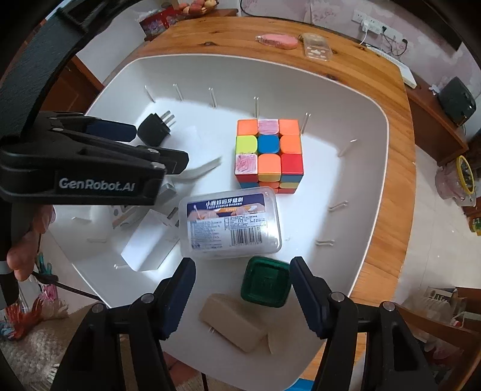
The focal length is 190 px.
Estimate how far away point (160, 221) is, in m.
0.146
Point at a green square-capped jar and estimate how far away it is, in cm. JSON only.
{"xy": [266, 281], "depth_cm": 13.0}
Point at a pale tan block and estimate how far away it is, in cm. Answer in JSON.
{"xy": [233, 323], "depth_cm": 12.8}
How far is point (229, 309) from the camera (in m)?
0.133
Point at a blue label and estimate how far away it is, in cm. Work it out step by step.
Pixel: (229, 222)
Endpoints: (188, 225), (266, 219)
Size in pixels = sqrt((266 - 188)**2 + (225 - 219)**2) = 78 px
Real size ~ 6.6 cm
Depth = focal length * real size / size in pixels = 190 * 6.6 / 78 = 16.1 cm
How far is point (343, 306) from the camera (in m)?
0.065
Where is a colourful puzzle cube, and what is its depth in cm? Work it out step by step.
Pixel: (268, 152)
Endpoints: (235, 156), (302, 156)
Size in pixels = 302 - 235 = 67 px
Real size ~ 5.1 cm
Depth = focal length * real size / size in pixels = 190 * 5.1 / 67 = 14.5 cm
